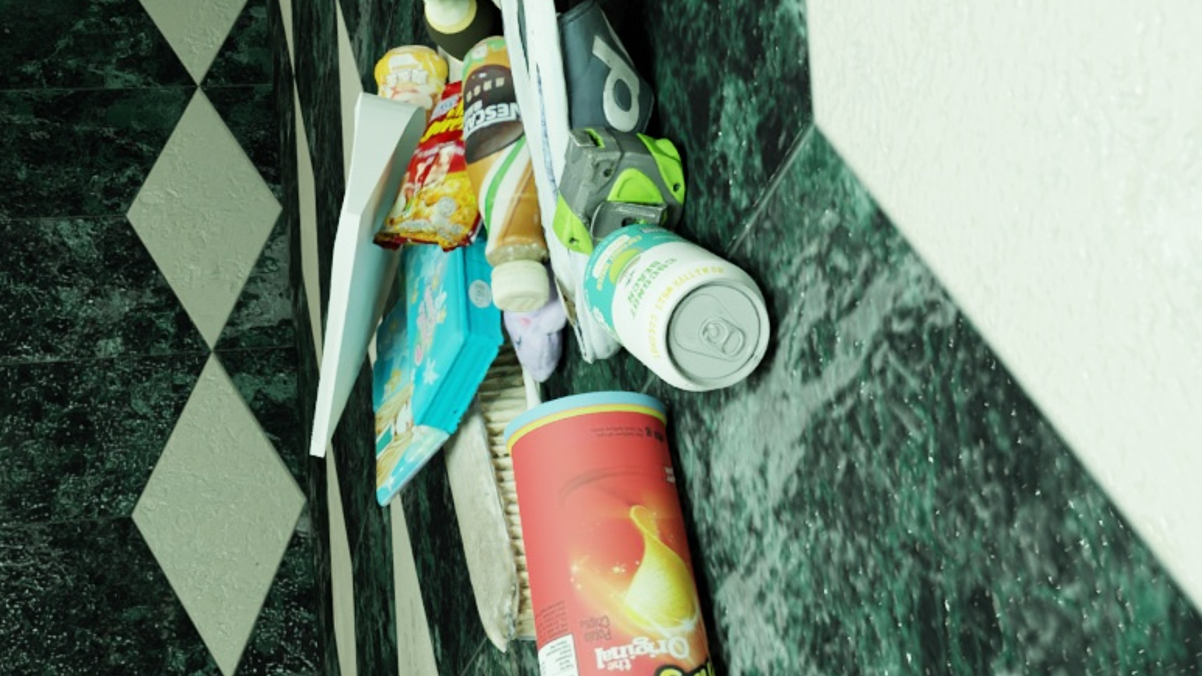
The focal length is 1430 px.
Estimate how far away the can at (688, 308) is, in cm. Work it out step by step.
Edges: (588, 259), (764, 357)
True span parallel to the image plane ≈ 8.6 cm
Span in pixels = √((764 - 588)² + (357 - 259)²) = 201 px
Depth = focal length · true span / span in pixels = 1430 · 8.6 / 201 = 61.2 cm
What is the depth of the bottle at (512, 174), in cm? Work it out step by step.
Edges: (478, 43), (526, 313)
True span parallel to the image plane ≈ 16.2 cm
Span in pixels = √((526 - 478)² + (313 - 43)²) = 274 px
Depth = focal length · true span / span in pixels = 1430 · 16.2 / 274 = 84.5 cm
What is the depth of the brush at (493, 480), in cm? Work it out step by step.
Edges: (502, 348), (500, 650)
True span parallel to the image plane ≈ 20.4 cm
Span in pixels = √((502 - 500)² + (650 - 348)²) = 302 px
Depth = focal length · true span / span in pixels = 1430 · 20.4 / 302 = 96.6 cm
